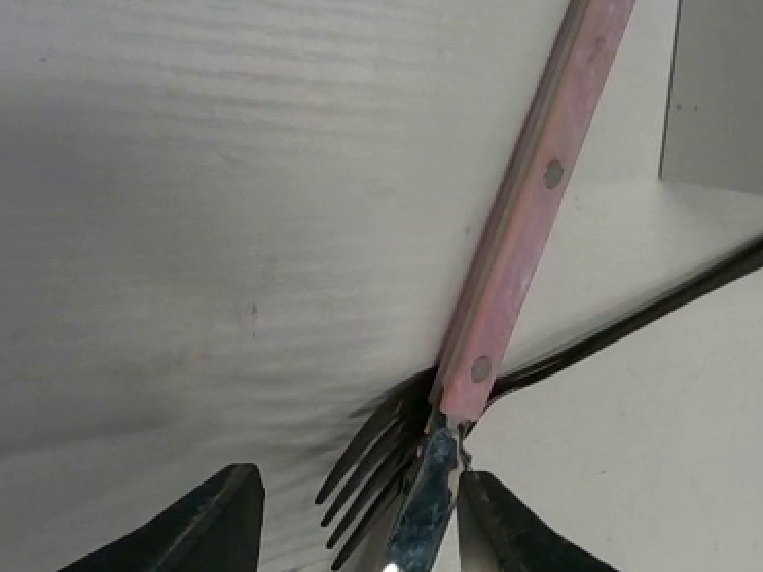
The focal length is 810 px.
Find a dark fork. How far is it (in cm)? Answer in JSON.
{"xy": [379, 457], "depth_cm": 18.3}
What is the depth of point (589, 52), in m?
0.173
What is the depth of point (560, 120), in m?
0.174
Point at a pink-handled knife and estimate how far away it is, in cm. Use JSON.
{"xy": [525, 210], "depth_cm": 17.6}
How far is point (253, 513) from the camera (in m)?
0.149
